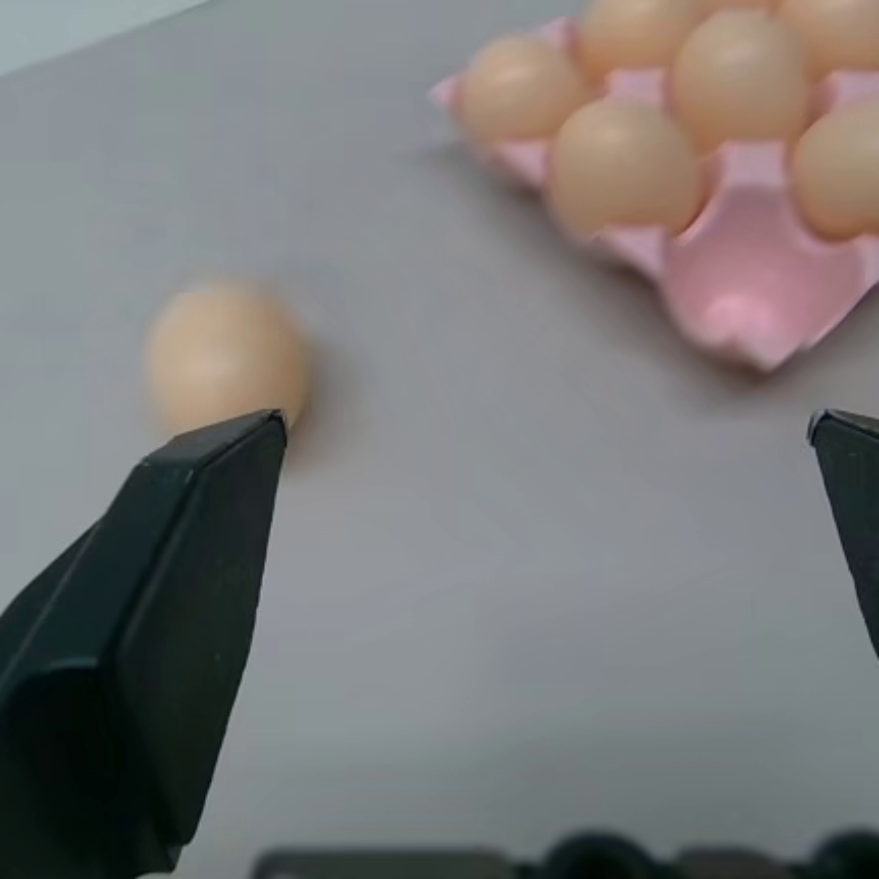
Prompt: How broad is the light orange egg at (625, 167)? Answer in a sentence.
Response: The light orange egg at (625, 167) measures 3.9 cm across.

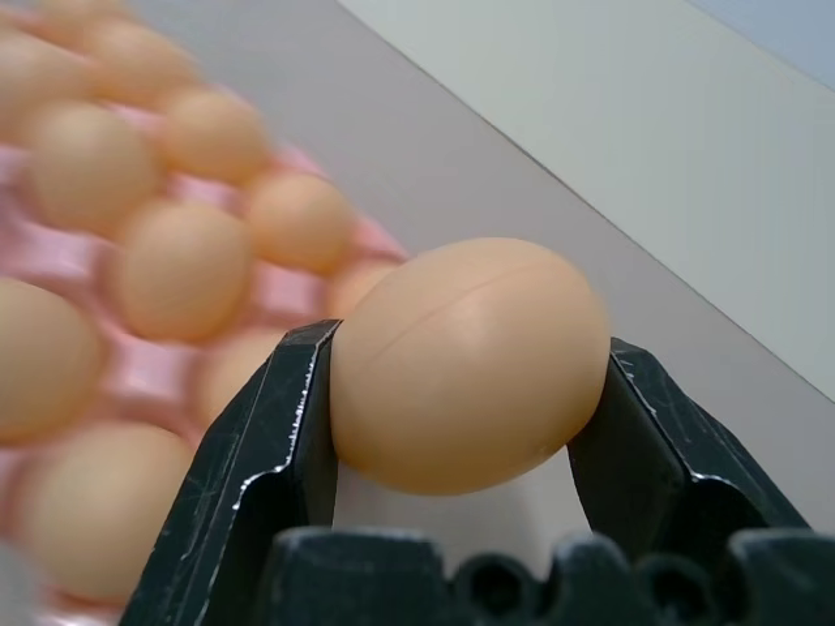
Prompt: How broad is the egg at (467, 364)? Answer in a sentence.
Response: The egg at (467, 364) measures 4.1 cm across.

